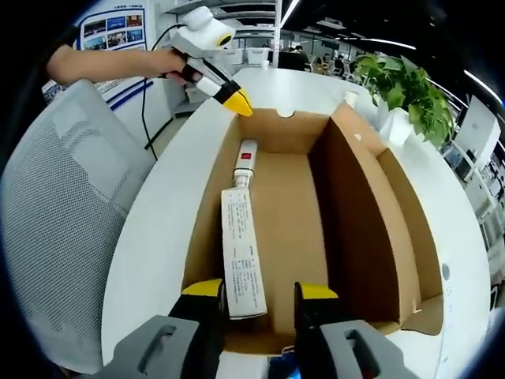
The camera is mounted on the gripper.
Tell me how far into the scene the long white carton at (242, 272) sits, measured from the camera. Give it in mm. ~115 millimeters
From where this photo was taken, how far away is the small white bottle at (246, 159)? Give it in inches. ~9.6 inches
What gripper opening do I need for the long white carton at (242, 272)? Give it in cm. ~2.6 centimeters
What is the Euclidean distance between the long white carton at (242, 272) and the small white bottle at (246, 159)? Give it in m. ~0.172 meters
